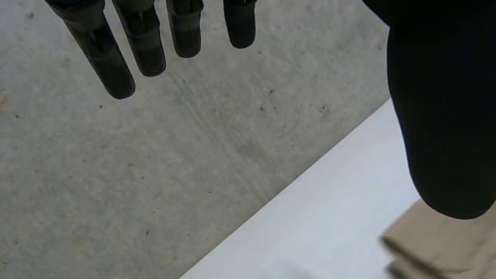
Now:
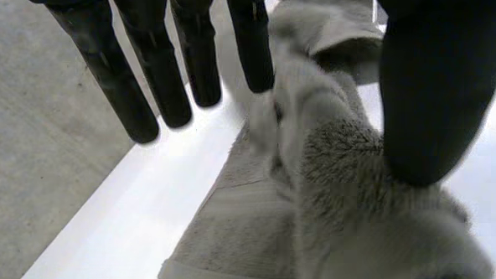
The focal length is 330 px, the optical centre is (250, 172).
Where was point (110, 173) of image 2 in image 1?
[269, 201]
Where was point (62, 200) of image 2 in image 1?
[221, 218]
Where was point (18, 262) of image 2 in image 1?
[171, 269]
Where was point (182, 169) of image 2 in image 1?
[378, 221]
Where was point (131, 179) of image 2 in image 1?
[299, 215]
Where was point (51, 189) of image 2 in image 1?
[214, 205]
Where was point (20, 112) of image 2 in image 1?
[206, 127]
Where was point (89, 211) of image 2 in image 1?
[246, 237]
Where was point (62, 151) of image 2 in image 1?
[232, 170]
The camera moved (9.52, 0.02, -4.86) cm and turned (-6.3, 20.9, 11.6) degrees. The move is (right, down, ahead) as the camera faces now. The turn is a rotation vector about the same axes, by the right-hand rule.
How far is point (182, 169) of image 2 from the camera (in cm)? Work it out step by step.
Match in image 1: (378, 221)
Lens distortion: small
Corrected for the turn = (378, 221) rotated by (6.3, -20.9, -11.6) degrees = (255, 169)
Disparity in x = 255 - 182 = 73 px
Pixels from centre = 255 - 250 = 5 px
Depth = (focal length * move right - pixels from centre * move ahead) / disparity = (330 * 9.52 - 5 * (-4.86)) / 73 = (3141.6 - (-24.3)) / 73 = 3165.9 / 73 = 43.4 cm
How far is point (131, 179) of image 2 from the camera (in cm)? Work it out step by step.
Match in image 1: (299, 215)
Lens distortion: small
Corrected for the turn = (299, 215) rotated by (6.3, -20.9, -11.6) degrees = (182, 180)
Disparity in x = 182 - 131 = 51 px
Pixels from centre = 182 - 250 = -68 px
Depth = (focal length * move right - pixels from centre * move ahead) / disparity = (330 * 9.52 - (-68) * (-4.86)) / 51 = (3141.6 - 330.48) / 51 = 2811.12 / 51 = 55.1 cm
